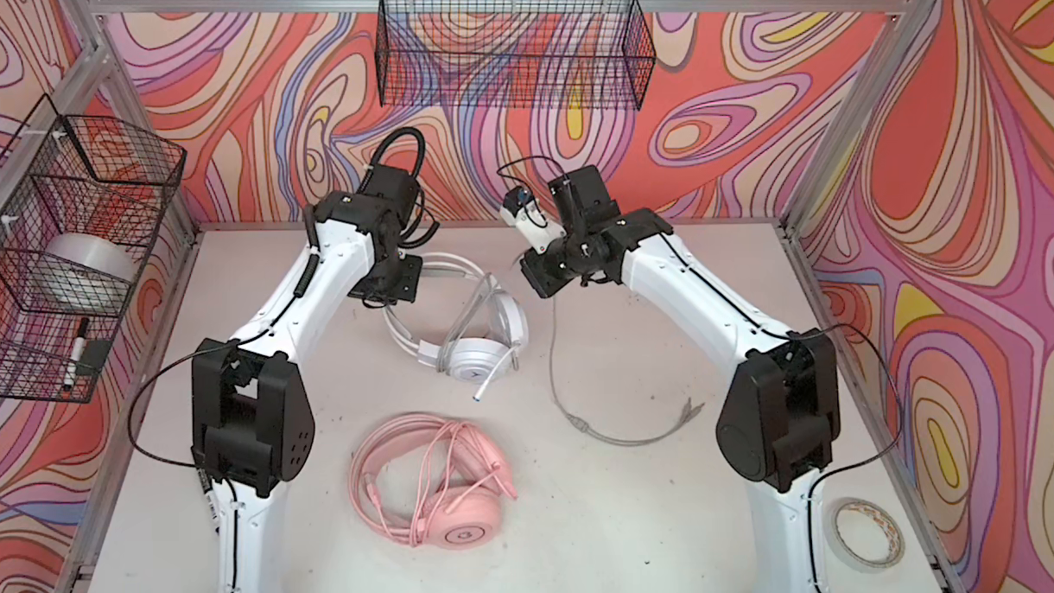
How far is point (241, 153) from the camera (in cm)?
115.4
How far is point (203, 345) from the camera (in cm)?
54.6
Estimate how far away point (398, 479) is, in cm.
91.2
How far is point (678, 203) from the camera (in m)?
1.27
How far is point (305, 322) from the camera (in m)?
0.58
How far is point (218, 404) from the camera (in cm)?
54.6
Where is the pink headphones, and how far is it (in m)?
(476, 482), 0.773 m
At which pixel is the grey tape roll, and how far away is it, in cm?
(74, 271), 71.4 cm
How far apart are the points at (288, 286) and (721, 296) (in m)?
0.41
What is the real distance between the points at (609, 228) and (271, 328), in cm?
37.2
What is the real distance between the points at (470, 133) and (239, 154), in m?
0.42
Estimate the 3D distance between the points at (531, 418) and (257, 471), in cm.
50.4
